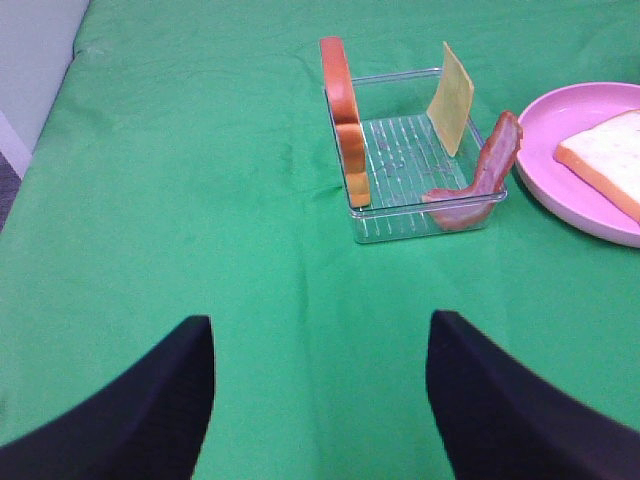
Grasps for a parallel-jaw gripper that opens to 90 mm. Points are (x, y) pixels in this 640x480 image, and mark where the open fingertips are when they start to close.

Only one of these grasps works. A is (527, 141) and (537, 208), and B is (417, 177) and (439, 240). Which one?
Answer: B

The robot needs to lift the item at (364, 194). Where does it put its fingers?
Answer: [[420, 139], [527, 147]]

